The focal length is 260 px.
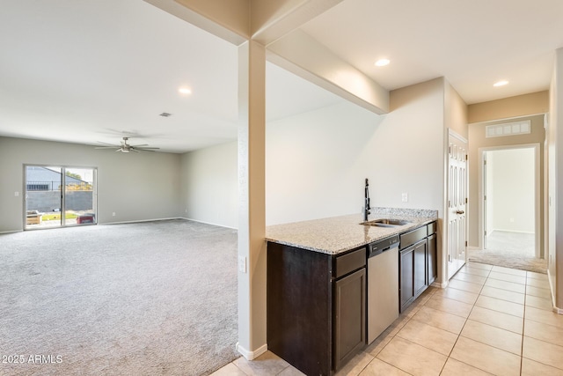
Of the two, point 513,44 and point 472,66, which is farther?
point 472,66

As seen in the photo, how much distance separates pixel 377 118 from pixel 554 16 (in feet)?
6.31

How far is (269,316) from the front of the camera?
208 cm

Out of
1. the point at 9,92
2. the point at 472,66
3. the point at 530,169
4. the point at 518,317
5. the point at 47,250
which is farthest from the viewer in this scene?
the point at 530,169

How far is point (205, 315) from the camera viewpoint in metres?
2.66

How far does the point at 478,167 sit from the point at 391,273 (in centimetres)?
426

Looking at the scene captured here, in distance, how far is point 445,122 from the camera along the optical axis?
3.30 meters

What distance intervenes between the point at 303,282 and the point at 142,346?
58.3 inches

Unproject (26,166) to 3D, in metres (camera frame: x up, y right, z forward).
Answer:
(0.62, -7.49, 7.57)

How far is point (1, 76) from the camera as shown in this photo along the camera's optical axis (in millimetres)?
3240

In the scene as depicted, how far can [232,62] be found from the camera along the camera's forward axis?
2.97 meters

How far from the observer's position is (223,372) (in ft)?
6.06

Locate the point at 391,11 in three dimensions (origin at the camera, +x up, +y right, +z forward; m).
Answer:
(1.42, 0.89, 2.08)

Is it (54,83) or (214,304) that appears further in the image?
(54,83)

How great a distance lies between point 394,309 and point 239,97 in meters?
2.29

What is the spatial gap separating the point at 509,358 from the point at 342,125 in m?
3.32

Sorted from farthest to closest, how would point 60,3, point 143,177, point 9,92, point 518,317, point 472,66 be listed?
point 143,177 → point 9,92 → point 472,66 → point 518,317 → point 60,3

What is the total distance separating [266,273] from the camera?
210cm

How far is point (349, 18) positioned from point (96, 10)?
205 cm

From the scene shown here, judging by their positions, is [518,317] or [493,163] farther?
[493,163]

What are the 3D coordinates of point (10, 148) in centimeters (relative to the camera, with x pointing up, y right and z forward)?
(111, -764, 724)

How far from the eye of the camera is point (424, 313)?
2654mm

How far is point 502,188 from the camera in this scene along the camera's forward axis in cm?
743
